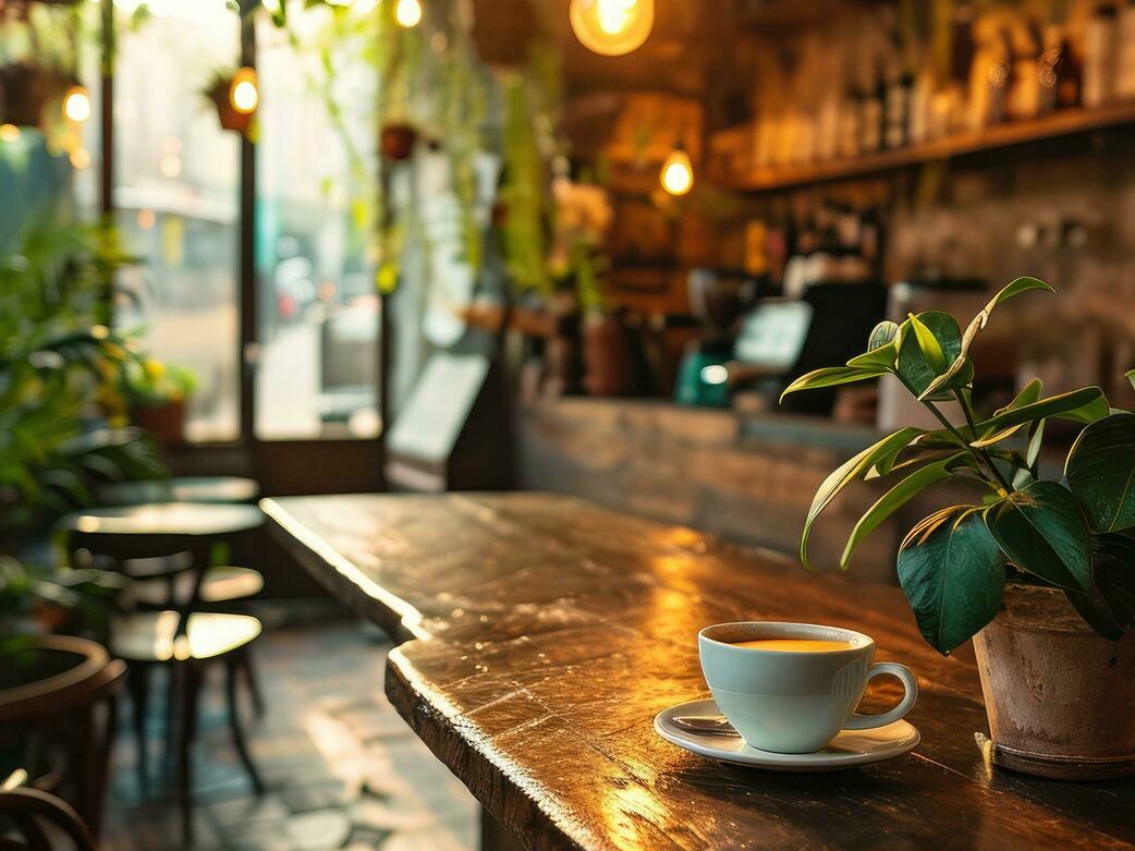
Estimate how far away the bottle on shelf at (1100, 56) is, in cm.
391.0
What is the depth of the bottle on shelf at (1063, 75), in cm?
407.0
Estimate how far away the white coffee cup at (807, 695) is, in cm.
102.6
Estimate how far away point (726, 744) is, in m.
1.046
